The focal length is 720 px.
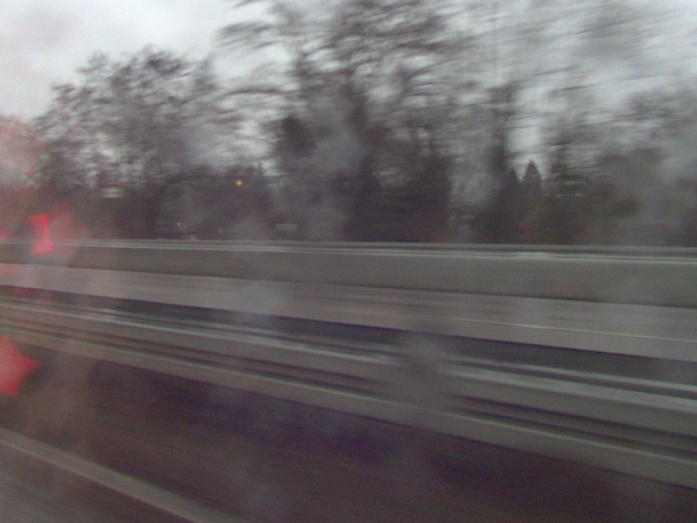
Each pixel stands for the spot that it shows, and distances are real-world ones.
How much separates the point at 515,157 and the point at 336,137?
8761mm

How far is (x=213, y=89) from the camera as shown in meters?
29.1

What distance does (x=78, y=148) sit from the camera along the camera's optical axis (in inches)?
1382

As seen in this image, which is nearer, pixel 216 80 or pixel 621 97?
pixel 621 97

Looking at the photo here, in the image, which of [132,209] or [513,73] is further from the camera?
[132,209]

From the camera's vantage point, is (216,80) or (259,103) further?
(216,80)

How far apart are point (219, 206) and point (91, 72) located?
1172 centimetres

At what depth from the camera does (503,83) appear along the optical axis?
21.3 meters

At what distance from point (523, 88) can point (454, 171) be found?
5391mm

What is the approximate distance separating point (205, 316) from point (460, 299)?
7330 mm

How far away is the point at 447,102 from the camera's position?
2473cm

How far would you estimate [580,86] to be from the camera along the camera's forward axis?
19.4 m

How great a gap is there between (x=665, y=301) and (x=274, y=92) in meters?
26.2

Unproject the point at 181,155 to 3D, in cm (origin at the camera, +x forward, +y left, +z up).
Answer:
(3082, 735, 453)

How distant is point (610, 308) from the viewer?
315 cm

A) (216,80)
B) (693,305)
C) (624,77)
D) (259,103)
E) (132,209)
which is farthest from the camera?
(132,209)

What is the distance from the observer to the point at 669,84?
20.5 metres

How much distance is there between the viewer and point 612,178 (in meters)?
20.6

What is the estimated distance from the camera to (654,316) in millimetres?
3015

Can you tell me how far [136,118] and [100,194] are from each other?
790cm

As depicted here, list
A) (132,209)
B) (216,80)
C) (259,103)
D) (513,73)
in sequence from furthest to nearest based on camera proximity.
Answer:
1. (132,209)
2. (216,80)
3. (259,103)
4. (513,73)

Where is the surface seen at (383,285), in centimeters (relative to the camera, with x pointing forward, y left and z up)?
(382, -18, -12)

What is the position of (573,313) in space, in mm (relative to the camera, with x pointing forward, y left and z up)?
(3268, -985, -219)
